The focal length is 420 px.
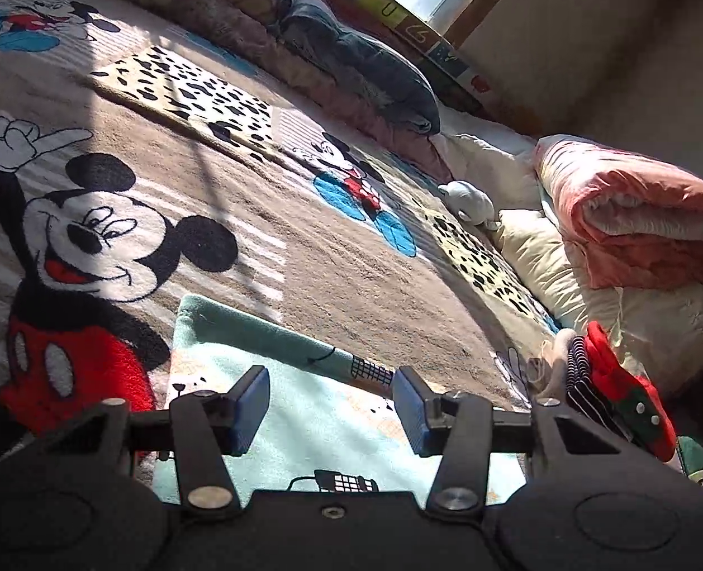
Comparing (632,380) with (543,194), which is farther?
(543,194)

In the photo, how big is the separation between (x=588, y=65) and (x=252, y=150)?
1814 millimetres

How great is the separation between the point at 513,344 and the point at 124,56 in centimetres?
73.6

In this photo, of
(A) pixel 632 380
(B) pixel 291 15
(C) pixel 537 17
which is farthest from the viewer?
(C) pixel 537 17

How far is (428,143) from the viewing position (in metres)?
1.172

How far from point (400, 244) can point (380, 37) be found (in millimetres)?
1129

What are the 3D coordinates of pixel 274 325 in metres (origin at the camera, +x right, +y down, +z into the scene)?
(-0.049, 0.026, 0.266)

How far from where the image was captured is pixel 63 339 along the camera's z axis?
17.1 centimetres

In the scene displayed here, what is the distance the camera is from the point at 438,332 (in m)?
0.453

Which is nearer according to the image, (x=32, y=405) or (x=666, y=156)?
(x=32, y=405)

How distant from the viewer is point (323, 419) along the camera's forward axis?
0.795ft

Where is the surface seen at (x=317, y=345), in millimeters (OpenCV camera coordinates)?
(-23, 40, 280)

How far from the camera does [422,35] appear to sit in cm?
135.6

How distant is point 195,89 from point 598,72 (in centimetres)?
187.6

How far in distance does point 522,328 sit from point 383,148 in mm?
626

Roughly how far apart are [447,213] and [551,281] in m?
0.299

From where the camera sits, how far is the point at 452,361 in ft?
1.399

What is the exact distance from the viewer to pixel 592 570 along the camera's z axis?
1.60 inches

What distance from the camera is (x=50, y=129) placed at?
0.271m

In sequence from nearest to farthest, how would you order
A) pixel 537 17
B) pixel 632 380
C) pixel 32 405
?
pixel 32 405
pixel 632 380
pixel 537 17

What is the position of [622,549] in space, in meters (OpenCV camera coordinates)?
(0.041, 0.039, 0.043)

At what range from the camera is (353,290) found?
39.7cm

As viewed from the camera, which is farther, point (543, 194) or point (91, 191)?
point (543, 194)
